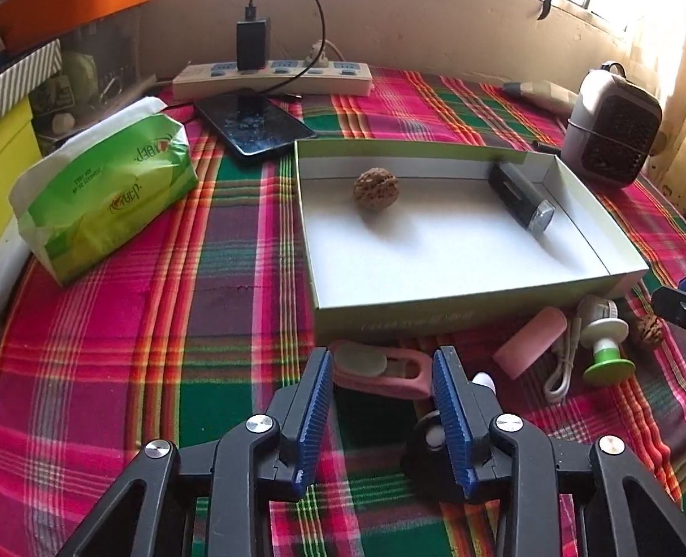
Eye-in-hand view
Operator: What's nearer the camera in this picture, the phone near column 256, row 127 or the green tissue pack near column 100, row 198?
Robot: the green tissue pack
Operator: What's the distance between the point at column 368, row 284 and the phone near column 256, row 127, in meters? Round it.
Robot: approx. 0.20m
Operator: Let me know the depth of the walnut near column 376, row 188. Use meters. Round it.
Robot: approx. 0.22m
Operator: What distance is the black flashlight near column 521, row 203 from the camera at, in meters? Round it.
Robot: approx. 0.24m
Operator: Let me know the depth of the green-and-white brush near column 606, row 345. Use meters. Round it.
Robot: approx. 0.15m
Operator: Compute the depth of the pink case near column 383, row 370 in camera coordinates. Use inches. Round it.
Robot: approx. 6in
